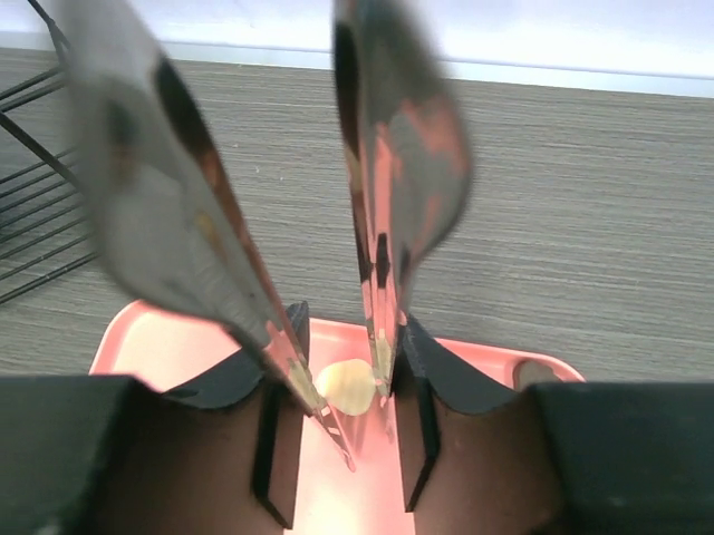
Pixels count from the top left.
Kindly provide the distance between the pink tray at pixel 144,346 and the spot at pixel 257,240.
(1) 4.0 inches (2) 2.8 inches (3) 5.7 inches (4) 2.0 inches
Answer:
(1)
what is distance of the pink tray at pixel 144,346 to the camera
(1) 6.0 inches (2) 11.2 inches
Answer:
(2)
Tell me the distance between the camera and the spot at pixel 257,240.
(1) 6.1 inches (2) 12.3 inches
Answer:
(2)
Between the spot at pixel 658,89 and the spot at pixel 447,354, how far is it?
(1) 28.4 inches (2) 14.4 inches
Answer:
(2)
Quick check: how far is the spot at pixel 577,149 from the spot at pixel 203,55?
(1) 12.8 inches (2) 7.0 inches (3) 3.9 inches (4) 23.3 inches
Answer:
(1)
